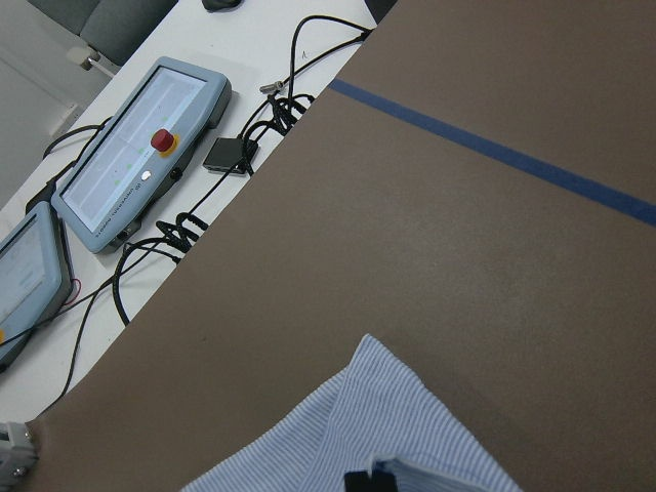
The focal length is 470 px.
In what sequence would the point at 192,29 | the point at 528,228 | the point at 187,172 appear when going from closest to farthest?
the point at 528,228 < the point at 187,172 < the point at 192,29

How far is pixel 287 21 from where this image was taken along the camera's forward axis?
2.269ft

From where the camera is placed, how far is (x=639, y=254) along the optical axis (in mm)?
221

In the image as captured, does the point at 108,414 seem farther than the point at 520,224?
Yes

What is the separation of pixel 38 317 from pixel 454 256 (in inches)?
22.90

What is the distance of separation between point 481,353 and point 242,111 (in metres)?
0.508

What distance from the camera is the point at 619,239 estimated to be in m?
0.228

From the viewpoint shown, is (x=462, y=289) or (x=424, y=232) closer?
(x=462, y=289)

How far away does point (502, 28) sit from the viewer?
32.9 centimetres

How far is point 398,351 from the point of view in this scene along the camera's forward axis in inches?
10.18

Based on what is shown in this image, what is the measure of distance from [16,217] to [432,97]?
826 millimetres

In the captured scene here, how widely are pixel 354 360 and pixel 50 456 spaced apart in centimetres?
26.4

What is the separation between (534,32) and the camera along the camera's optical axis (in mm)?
314

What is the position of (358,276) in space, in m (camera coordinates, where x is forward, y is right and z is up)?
(0.295, 0.018, -0.020)

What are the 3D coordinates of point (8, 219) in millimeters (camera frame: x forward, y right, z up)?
(866, -588, 45)

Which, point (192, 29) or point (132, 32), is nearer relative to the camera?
point (192, 29)

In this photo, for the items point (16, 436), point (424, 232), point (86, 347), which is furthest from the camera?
point (86, 347)

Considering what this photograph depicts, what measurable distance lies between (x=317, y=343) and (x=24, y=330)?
51.6 cm

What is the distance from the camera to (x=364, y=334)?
274 millimetres

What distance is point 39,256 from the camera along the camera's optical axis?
0.679 meters

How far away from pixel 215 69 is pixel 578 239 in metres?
0.640

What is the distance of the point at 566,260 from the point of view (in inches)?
9.30

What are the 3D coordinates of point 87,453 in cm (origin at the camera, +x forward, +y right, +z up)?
(34.3, -17.5, -15.2)
